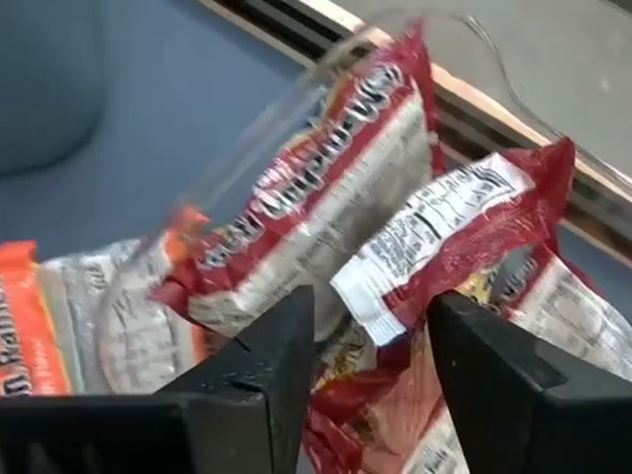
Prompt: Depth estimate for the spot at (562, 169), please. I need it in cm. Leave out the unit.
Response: 11.7

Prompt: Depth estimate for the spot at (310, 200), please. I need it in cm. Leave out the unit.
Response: 13.5

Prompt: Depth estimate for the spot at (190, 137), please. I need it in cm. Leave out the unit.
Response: 26.1

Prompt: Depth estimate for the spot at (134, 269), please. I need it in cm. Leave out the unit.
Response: 20.2

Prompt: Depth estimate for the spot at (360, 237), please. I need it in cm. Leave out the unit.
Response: 15.1

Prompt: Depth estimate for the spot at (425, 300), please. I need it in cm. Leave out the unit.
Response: 10.3

